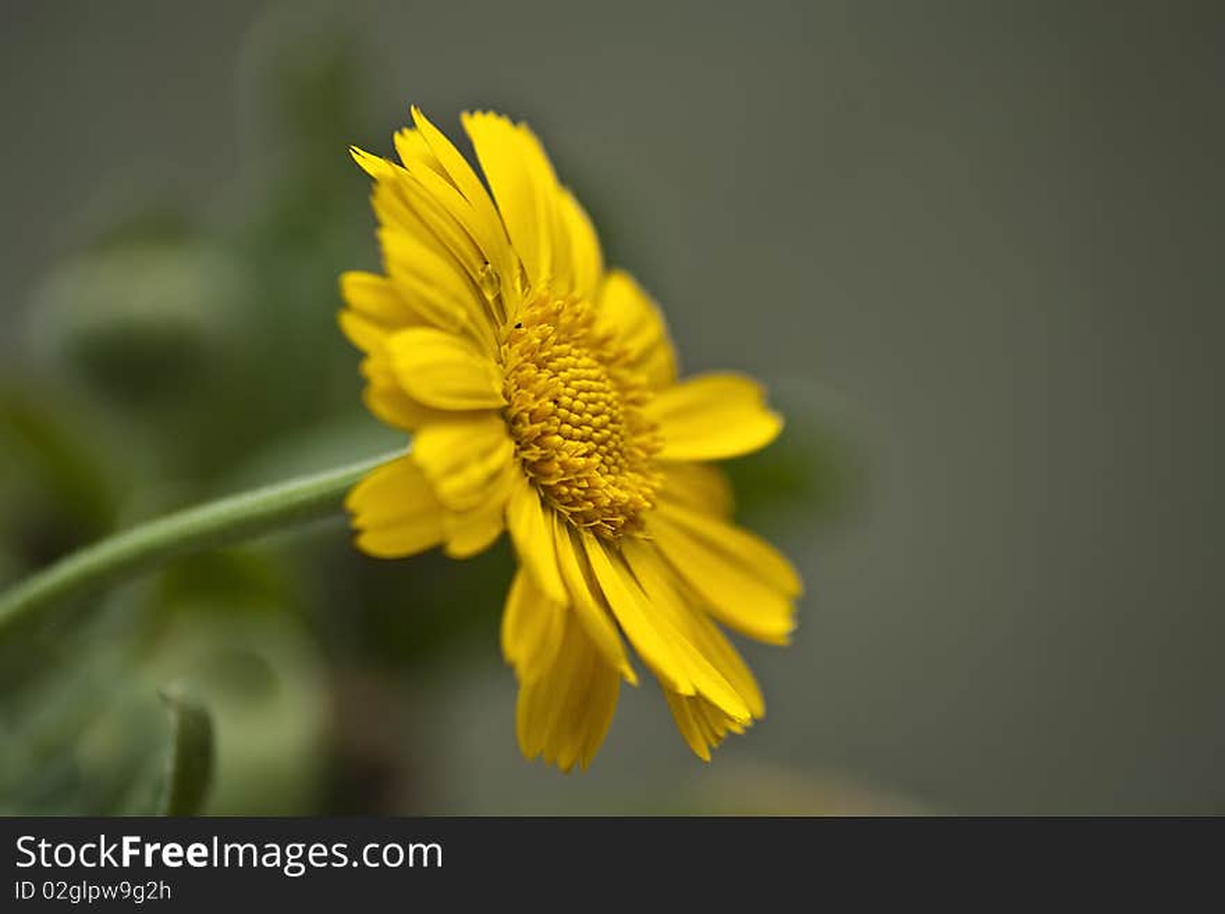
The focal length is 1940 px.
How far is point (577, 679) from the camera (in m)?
0.117
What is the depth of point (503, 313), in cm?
12.4
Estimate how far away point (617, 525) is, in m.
0.126
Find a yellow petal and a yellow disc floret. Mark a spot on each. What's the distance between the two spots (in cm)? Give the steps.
Yellow petal: pixel (471, 196), depth ≈ 12.1 cm
Yellow disc floret: pixel (578, 416), depth ≈ 12.5 cm
Difference across the image ≈ 1.5 cm
Depth difference = 12.5 − 12.1 = 0.4 cm
Distance = √(difference across the image² + depth difference²) = √(1.5² + 0.4²) = 1.6 cm
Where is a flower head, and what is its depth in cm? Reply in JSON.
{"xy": [557, 443], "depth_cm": 12.2}
